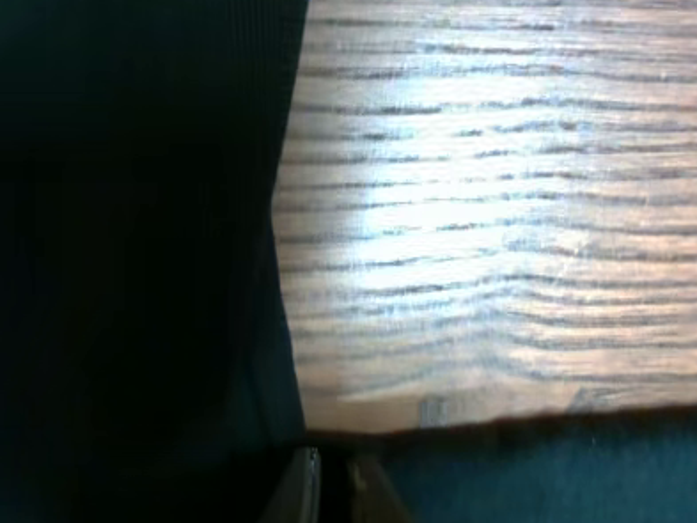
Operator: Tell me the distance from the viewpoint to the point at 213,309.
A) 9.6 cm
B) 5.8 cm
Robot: A) 9.6 cm
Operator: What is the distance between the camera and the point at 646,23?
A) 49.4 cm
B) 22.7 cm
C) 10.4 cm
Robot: C) 10.4 cm
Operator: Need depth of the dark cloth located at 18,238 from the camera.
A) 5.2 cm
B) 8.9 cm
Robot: B) 8.9 cm
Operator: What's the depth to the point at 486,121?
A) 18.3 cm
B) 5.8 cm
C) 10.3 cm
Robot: C) 10.3 cm
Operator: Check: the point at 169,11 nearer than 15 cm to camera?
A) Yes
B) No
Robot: A) Yes
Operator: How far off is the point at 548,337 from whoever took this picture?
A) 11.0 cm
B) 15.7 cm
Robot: A) 11.0 cm
